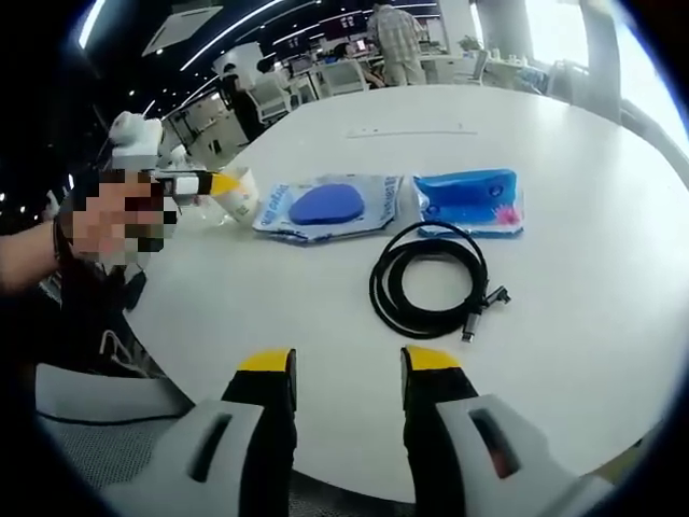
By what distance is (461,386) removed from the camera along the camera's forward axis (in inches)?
2.66

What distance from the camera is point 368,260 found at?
241mm

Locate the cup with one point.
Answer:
[243,195]

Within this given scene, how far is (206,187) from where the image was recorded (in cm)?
22.2

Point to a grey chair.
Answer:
(97, 420)

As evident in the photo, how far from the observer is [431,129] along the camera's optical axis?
16.32 inches

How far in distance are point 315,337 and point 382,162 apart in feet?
0.990

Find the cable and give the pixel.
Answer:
(431, 280)

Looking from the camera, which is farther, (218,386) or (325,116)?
(325,116)

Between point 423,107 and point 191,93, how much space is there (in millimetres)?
5490

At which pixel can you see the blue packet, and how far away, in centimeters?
(469, 199), 23.3 centimeters

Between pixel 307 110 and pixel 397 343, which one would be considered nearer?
pixel 397 343

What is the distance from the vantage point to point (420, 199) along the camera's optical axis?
0.238 metres

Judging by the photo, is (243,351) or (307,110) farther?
(307,110)

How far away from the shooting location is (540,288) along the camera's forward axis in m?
0.159

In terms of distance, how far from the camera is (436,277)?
0.672 feet

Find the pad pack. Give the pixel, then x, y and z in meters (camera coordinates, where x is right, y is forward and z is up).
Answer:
(329, 205), at (-0.025, 0.303, 0.066)

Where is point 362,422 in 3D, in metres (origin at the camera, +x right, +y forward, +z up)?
(0.011, 0.140, -0.130)

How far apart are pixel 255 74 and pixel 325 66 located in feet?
3.468

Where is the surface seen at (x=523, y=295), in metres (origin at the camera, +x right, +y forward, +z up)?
(0.162, 0.162, -0.039)

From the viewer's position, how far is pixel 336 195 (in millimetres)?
310

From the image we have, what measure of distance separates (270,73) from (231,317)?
3.005 metres
